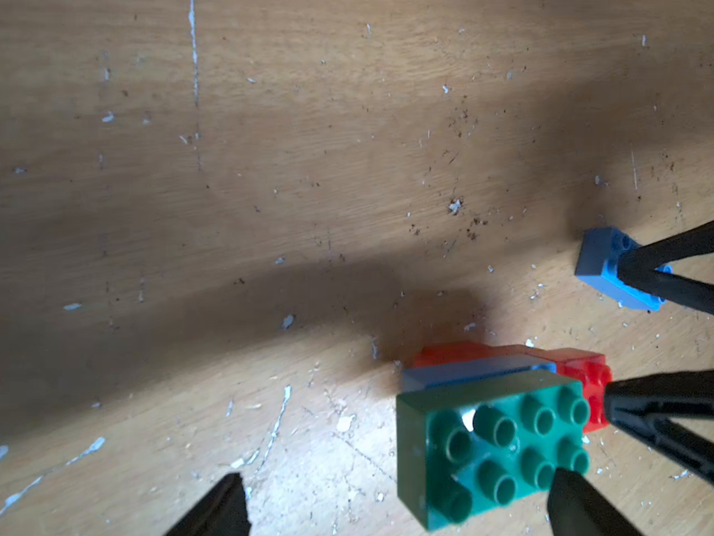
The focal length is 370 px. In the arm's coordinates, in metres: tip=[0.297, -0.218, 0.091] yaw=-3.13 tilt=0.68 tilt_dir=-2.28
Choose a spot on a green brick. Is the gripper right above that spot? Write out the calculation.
Green brick: pixel (486, 449)
Going straight down, the gripper lands at: (306, 402)
Gap right in the picture ≈ 0.039 m
Gap up in the picture ≈ -0.001 m
Picture right, in the arm's axes = (cos(yaw), sin(yaw)) = (cos(-3.13), sin(-3.13)) = (-1.000, -0.012)
Picture up, in the arm's axes = (-sin(yaw), cos(yaw)) = (0.012, -1.000)
Move = gap right * picture right + gap up * picture up = 0.039 * (-1.000, -0.012) + (-0.001) * (0.012, -1.000) = (-0.039, 0.001) m
Goal = tip + move = (0.297, -0.218) + (-0.039, 0.001) = (0.258, -0.217) m
Length of the move = sqrt((-0.039)^2 + 0.001^2) = 0.039 m
Lined up (within 0.02 m)? 0.039 >= 0.02, so no
